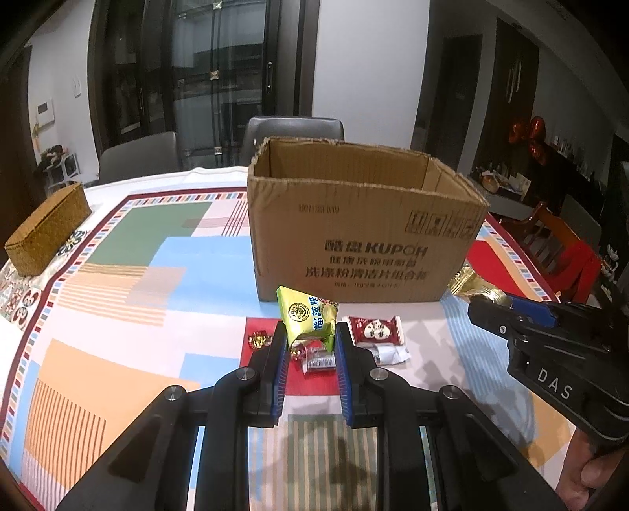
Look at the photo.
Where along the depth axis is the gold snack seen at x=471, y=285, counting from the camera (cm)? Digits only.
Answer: 14.5
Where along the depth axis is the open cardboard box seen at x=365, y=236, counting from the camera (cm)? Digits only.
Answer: 20.8
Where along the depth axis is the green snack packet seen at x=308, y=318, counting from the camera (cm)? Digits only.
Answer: 10.7
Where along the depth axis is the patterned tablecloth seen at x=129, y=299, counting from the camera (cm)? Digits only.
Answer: 25.5
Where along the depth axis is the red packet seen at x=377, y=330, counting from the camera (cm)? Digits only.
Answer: 23.2
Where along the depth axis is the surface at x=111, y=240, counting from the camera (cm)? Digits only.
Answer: 34.8
